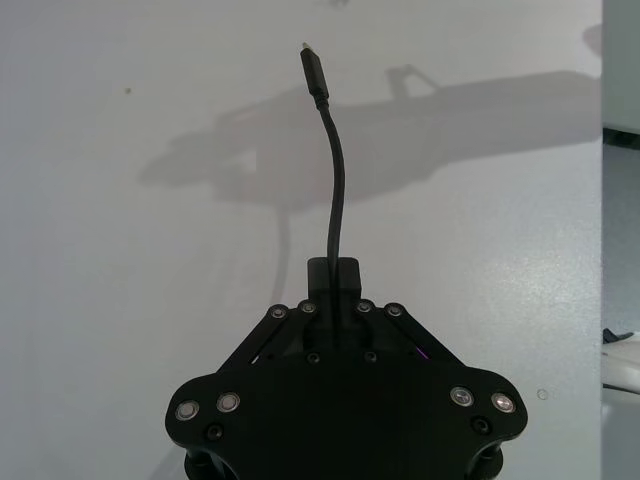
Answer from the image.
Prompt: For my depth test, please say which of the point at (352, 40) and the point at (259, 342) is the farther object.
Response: the point at (352, 40)

